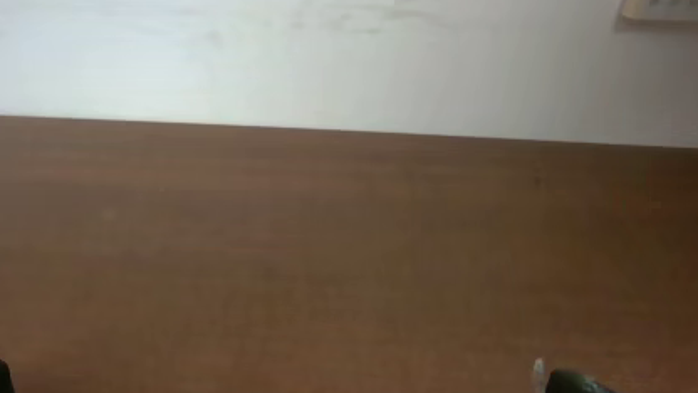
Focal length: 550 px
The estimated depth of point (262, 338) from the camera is 33.5 cm.
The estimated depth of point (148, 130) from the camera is 58.0 cm.
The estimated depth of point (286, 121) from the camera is 61.8 cm.
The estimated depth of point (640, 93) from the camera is 63.3 cm.
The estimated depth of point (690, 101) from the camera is 64.3 cm.
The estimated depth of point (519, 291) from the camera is 40.5 cm.
